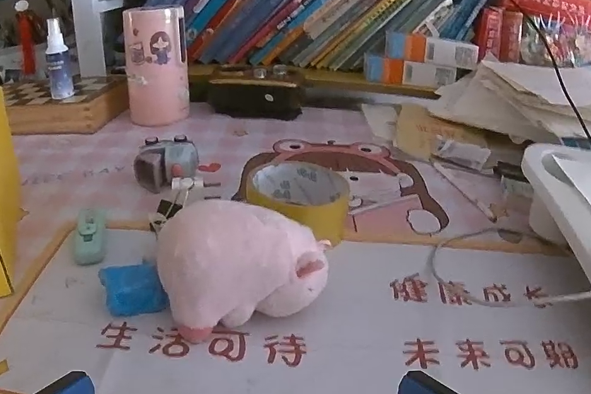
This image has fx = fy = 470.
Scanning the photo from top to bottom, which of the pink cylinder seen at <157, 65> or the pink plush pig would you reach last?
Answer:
The pink plush pig
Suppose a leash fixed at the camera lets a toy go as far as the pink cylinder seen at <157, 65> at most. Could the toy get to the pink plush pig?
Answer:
Yes
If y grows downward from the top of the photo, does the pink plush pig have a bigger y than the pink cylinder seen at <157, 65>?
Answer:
Yes
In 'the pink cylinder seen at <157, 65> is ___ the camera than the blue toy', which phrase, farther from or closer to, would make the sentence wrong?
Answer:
Closer to
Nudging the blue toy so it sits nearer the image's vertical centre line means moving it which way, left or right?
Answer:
Right
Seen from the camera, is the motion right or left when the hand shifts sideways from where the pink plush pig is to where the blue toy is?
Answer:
Left
